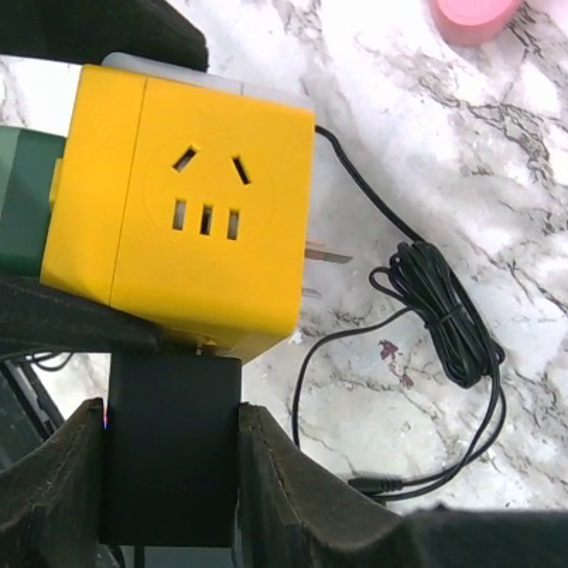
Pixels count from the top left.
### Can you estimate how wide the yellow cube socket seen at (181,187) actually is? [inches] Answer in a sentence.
To fit around the yellow cube socket seen at (181,187), the fingers should spread 2.3 in.

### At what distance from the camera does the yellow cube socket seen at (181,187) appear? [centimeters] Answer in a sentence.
The yellow cube socket seen at (181,187) sits 12.6 cm from the camera.

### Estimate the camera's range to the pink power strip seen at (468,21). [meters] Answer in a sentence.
The range from the camera to the pink power strip seen at (468,21) is 0.197 m.

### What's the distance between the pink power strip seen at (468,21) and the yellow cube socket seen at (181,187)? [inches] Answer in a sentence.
Going straight from the pink power strip seen at (468,21) to the yellow cube socket seen at (181,187) covers 5.8 in.

